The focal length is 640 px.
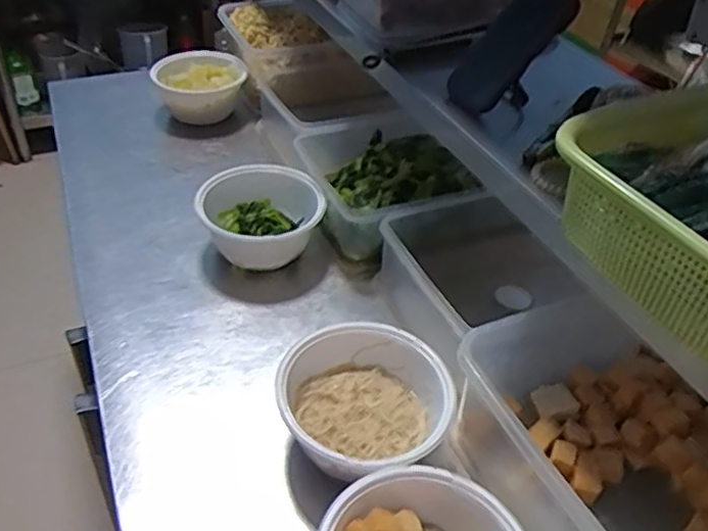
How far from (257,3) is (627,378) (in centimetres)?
95.4

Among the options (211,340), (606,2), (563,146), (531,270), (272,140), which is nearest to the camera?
(563,146)

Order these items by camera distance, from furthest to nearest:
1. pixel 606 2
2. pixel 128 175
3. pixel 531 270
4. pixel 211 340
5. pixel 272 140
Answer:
pixel 606 2, pixel 272 140, pixel 128 175, pixel 531 270, pixel 211 340

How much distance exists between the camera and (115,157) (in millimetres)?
1058

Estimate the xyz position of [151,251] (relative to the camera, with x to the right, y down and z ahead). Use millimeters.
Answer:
(-291, -20, 911)

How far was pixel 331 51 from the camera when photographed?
3.872ft

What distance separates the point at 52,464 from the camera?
4.832 ft

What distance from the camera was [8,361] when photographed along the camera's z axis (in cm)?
163.9

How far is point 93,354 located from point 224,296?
19.3 centimetres

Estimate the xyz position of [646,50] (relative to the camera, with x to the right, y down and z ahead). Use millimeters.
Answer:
(950, -702, 2164)

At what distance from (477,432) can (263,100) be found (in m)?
0.72

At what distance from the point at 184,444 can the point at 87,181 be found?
1.688 feet

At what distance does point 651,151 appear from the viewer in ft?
1.95

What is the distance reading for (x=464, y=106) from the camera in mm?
758

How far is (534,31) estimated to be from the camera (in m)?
0.71

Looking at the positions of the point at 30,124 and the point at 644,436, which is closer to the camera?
the point at 644,436

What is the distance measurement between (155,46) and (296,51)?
1.22m

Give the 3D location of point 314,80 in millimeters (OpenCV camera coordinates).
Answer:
(-75, -346, 1197)

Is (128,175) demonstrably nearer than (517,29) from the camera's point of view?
No

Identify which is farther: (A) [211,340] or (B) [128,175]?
(B) [128,175]

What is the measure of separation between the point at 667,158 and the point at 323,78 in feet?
2.44

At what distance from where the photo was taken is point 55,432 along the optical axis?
153.2 cm

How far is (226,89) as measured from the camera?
3.728 feet
